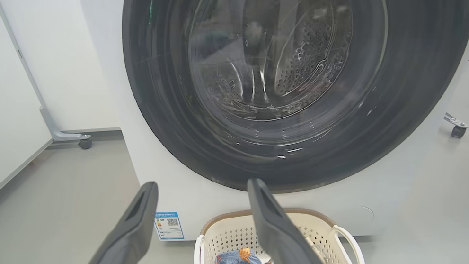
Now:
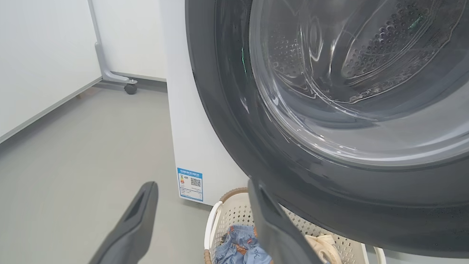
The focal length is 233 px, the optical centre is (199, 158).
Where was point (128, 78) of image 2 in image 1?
[81, 134]
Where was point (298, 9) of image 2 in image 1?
[225, 48]
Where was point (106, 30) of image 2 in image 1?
[49, 92]
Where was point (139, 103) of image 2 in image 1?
[96, 156]
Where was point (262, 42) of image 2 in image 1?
[202, 81]
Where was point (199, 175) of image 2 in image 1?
[175, 214]
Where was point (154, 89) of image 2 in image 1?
[109, 139]
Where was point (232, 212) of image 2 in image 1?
[214, 242]
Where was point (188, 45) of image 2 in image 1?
[136, 96]
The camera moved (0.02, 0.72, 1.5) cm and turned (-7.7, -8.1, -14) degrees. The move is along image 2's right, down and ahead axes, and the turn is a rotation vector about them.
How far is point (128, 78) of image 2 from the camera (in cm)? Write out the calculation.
Match in image 1: (81, 134)
Lens distortion: small
Without the rotation = (81, 134) rotated by (7.7, 8.1, 14) degrees = (129, 81)
Shift in y = 81 - 78 = 3 px, too small to triangulate
Depth ≈ 113.8 cm
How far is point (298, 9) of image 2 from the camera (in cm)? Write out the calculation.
Match in image 1: (225, 48)
Lens distortion: small
Without the rotation = (225, 48) rotated by (7.7, 8.1, 14) degrees = (296, 17)
Shift in y = 17 - 9 = 8 px, too small to triangulate
Depth ≈ 33.4 cm
